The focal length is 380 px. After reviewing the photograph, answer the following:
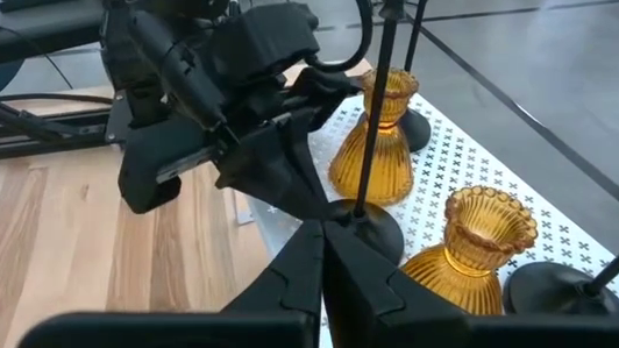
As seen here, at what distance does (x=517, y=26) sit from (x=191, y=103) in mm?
3631

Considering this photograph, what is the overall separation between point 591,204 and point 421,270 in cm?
192.3

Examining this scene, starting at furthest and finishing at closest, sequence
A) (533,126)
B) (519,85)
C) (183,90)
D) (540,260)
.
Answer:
(519,85)
(533,126)
(540,260)
(183,90)

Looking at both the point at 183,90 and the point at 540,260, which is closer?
the point at 183,90

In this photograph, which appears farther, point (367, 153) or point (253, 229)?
point (253, 229)

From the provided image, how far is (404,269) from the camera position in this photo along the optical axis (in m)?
0.222

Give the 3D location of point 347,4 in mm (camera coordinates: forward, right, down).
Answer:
(3332, 328, -1495)

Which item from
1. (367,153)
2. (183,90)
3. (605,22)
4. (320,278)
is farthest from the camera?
(605,22)

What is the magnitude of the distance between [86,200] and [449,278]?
1.473 ft

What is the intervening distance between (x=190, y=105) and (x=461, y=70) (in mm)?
2710

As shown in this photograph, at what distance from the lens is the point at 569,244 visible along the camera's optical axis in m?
0.275

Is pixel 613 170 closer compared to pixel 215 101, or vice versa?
pixel 215 101

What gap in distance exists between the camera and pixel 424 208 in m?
0.296

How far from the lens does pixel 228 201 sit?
1.558 ft

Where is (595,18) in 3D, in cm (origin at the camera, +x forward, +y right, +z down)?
(330.9, 240.1, -131.5)

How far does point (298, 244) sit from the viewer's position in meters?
0.084

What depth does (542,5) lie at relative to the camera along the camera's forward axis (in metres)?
3.523

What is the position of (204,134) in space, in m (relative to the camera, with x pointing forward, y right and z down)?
(0.221, -0.063, -0.023)

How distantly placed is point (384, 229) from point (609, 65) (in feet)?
10.698

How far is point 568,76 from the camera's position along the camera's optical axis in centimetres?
258.7

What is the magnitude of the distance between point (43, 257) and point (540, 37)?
3.543 m

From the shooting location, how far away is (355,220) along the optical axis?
24.9cm

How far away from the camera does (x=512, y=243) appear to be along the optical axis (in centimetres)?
17.2
